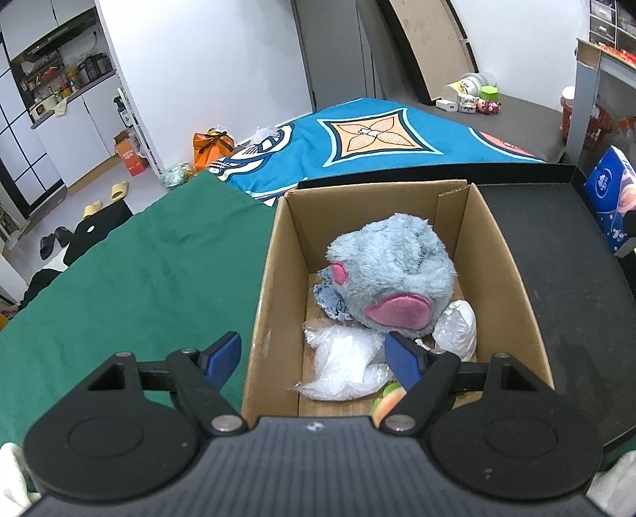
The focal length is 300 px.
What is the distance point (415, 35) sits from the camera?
1.908 feet

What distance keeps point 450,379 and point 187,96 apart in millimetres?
1467

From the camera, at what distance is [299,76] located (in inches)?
55.39

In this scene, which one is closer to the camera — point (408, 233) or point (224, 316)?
point (408, 233)

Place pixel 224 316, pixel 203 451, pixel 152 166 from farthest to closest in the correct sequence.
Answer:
pixel 152 166 > pixel 224 316 > pixel 203 451

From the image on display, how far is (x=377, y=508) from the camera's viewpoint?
3.6 cm

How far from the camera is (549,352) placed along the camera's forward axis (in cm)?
19.0

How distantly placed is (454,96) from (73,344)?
91.2 cm

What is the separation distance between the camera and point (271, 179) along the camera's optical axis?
0.44 m

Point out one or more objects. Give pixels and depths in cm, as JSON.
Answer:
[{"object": "green cloth", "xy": [119, 286], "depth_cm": 35.1}, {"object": "grey-blue plush toy", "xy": [392, 271], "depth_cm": 18.0}, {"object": "cardboard box", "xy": [274, 278], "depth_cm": 18.0}]

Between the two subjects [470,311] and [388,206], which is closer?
[470,311]

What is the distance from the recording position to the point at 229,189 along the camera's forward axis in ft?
1.46

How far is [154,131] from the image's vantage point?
1121 mm

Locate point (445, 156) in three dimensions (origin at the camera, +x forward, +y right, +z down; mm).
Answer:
(403, 204, -168)

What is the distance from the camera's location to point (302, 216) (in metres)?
0.24

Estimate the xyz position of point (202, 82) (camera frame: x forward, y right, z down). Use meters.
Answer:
(1.127, -0.516, -0.856)

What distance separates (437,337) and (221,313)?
21.1cm

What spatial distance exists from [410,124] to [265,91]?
1.17 meters
